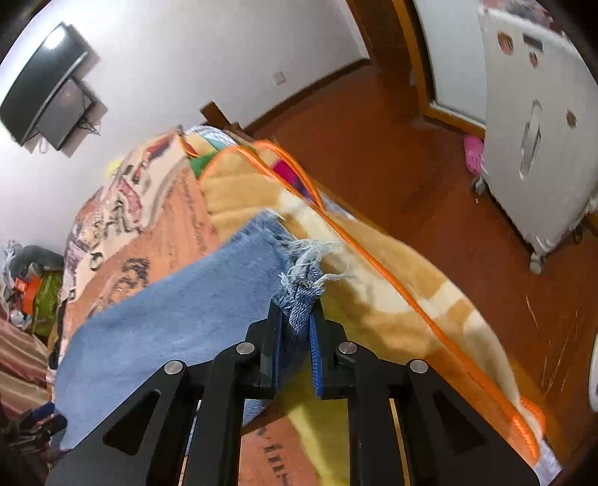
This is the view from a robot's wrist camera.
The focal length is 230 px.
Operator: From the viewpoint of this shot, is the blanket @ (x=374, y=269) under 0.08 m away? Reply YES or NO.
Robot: NO
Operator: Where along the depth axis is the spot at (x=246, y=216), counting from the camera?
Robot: approx. 23 cm
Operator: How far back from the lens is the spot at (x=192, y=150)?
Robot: approx. 34 cm
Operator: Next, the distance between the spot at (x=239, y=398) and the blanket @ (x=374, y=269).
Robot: approx. 14 cm
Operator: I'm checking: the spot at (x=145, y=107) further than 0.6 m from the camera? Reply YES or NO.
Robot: YES
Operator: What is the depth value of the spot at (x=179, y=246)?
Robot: approx. 26 cm
